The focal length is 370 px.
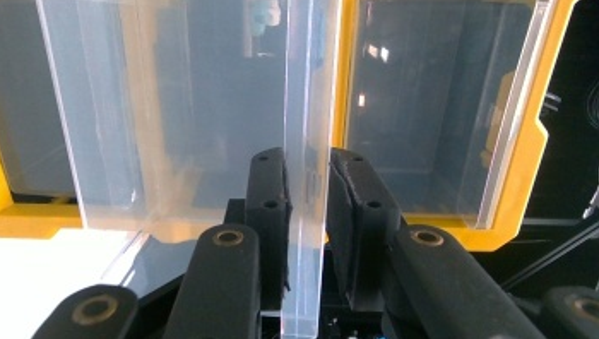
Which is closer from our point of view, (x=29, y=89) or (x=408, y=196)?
(x=29, y=89)

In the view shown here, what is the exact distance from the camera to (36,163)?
0.20 metres

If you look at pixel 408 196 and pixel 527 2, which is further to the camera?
pixel 408 196

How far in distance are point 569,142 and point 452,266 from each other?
1.88 metres

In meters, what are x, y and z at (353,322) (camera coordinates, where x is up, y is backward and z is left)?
(-0.497, -1.216, -0.173)

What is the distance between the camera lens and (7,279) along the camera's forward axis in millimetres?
237

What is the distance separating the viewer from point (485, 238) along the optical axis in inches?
8.29

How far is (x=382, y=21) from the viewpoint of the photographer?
0.19 meters

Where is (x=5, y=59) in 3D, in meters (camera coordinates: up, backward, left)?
(0.055, -0.175, 0.146)

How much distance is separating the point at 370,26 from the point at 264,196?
0.14m

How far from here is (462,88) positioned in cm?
20.4

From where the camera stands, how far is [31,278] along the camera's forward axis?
0.26 m

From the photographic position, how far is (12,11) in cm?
16.6

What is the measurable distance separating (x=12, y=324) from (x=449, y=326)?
30.2 centimetres

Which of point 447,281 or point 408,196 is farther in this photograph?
point 408,196

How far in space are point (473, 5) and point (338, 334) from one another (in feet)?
3.86

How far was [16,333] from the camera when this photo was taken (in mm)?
247

